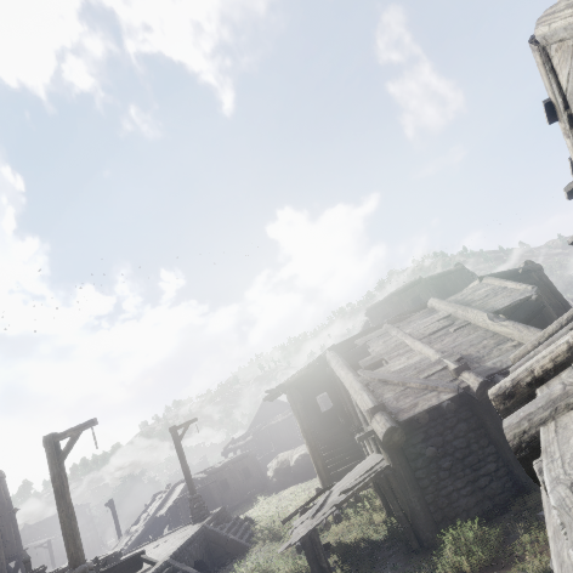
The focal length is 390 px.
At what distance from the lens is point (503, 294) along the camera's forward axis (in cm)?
1390

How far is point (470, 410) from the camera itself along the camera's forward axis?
9909mm

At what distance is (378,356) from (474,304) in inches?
164

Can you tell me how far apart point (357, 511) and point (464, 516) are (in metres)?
5.09

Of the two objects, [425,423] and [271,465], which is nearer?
[425,423]

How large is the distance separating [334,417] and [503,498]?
12.5 meters

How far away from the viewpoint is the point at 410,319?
15.2m

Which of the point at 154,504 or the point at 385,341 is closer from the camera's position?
the point at 385,341

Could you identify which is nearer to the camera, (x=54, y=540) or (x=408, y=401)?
(x=408, y=401)

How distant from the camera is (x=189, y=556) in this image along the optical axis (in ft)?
47.1

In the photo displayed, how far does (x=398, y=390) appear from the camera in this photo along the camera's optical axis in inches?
425

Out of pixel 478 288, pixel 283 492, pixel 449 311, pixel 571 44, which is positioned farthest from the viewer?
pixel 283 492

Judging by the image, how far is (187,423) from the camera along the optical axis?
20878 mm

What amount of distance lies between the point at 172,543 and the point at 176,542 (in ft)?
0.92

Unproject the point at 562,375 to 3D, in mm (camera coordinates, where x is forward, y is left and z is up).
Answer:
(3714, -2677, -869)

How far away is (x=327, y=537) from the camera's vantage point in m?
13.0

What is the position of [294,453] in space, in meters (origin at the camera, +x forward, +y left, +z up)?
(28.88, -0.62, -12.46)

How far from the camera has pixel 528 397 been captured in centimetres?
404

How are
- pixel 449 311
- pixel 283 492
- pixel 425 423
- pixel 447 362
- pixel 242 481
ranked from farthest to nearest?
pixel 242 481
pixel 283 492
pixel 449 311
pixel 447 362
pixel 425 423

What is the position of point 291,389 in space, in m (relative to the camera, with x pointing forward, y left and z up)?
(15.32, -0.23, -4.07)

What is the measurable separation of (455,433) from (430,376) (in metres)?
1.58

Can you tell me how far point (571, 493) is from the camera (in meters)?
1.47

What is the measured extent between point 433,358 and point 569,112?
788 centimetres
